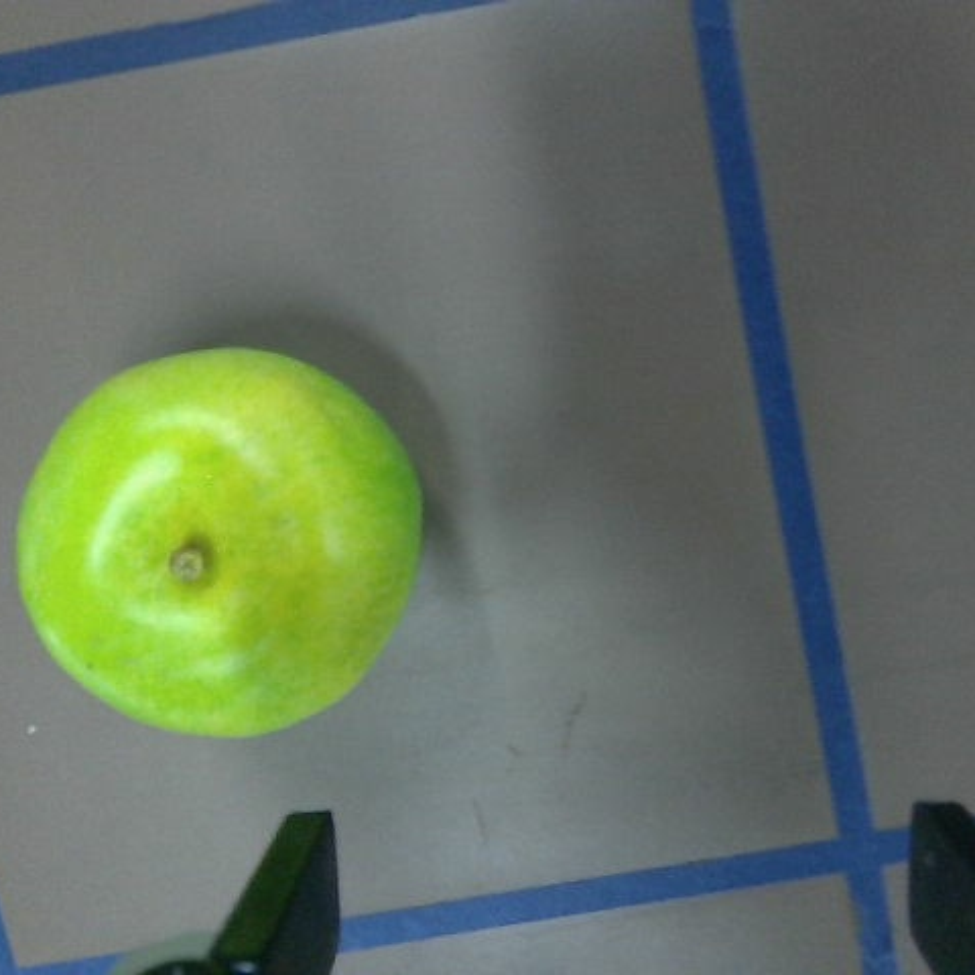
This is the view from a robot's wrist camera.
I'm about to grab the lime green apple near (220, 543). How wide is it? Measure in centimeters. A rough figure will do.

8

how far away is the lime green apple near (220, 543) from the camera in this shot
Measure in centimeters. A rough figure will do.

19

